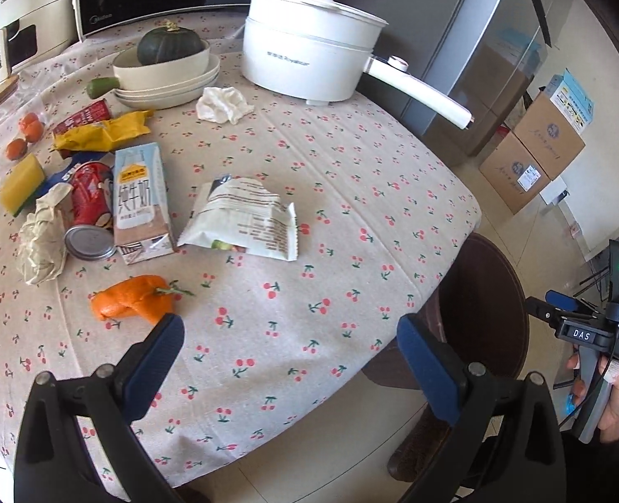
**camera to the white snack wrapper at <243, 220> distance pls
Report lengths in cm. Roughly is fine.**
20 centimeters from the camera.

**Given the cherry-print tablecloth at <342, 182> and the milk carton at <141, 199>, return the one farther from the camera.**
Farther: the cherry-print tablecloth

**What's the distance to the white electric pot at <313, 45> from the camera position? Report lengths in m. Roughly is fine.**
Maybe 0.27 meters.

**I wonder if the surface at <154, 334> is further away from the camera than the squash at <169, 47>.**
no

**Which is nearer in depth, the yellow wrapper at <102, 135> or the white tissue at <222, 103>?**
Looks like the yellow wrapper.

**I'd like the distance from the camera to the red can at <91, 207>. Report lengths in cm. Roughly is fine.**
I'd say 14 centimeters.

